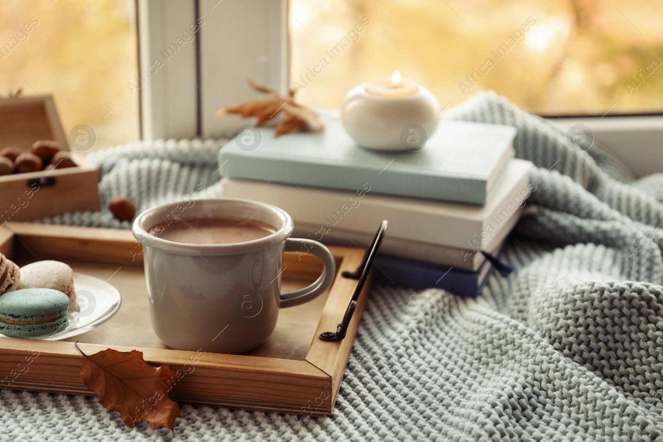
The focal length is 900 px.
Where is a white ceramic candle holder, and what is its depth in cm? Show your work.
Position in the image: (390, 114)
Opposite edges: (341, 112), (439, 117)
Size in pixels = sqrt((439 - 341)^2 + (117 - 112)^2) = 98 px
True size: about 7.1 cm
Depth = focal length * true size / size in pixels = 900 * 7.1 / 98 = 65.2 cm
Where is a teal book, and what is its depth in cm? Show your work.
Position in the image: (386, 173)
Opposite edges: (218, 159), (505, 163)
Size in pixels = sqrt((505 - 218)^2 + (163 - 159)^2) = 287 px
True size: about 20.9 cm
Depth = focal length * true size / size in pixels = 900 * 20.9 / 287 = 65.5 cm
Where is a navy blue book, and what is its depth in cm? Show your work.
Position in the image: (437, 274)
Opposite edges: (373, 273), (512, 270)
Size in pixels = sqrt((512 - 373)^2 + (273 - 270)^2) = 139 px
True size: about 9.9 cm
Depth = focal length * true size / size in pixels = 900 * 9.9 / 139 = 64.1 cm
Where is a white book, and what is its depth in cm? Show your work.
Position in the image: (402, 215)
Opposite edges: (221, 191), (513, 225)
Size in pixels = sqrt((513 - 221)^2 + (225 - 191)^2) = 294 px
True size: about 21.0 cm
Depth = focal length * true size / size in pixels = 900 * 21.0 / 294 = 64.3 cm
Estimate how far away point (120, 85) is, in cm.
82.4
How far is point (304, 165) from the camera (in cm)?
65.5
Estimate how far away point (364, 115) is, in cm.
65.2
